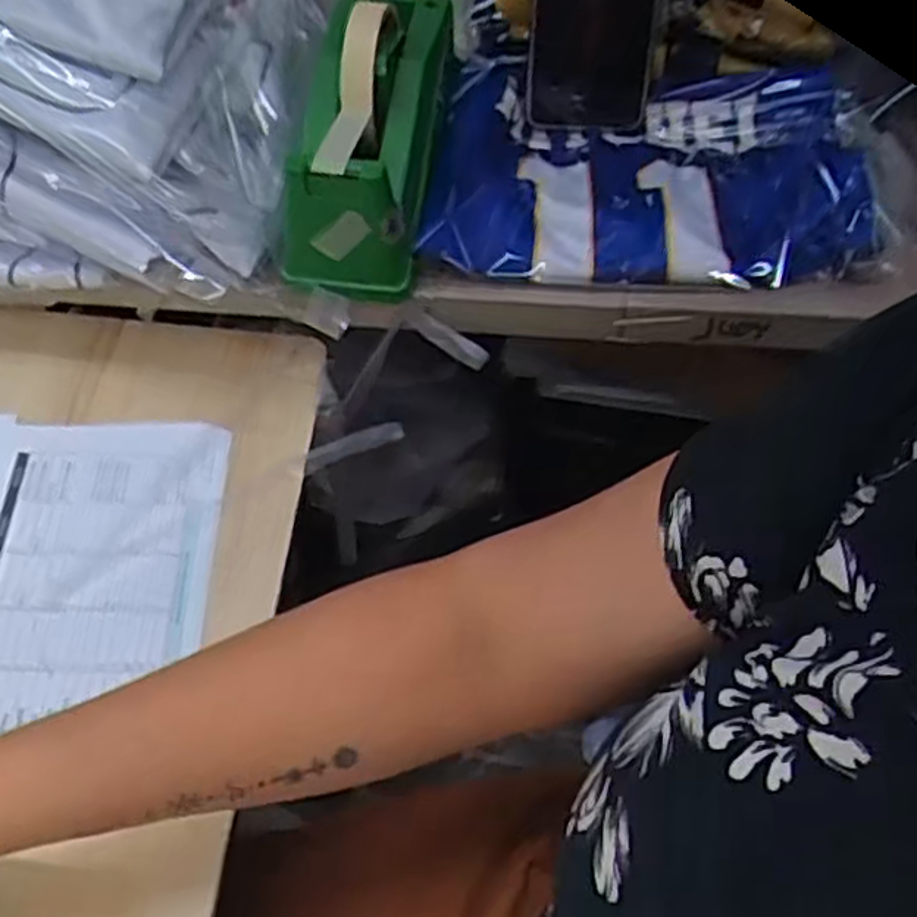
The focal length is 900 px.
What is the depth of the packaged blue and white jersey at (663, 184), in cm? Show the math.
Edge pixels: (426, 190), (879, 210)
Actual size ~ 29.6 cm
Apparent size = sqrt((879 - 426)**2 + (210 - 190)**2) = 453 px
Depth = focal length * actual size / apparent size = 900 * 29.6 / 453 = 58.8 cm
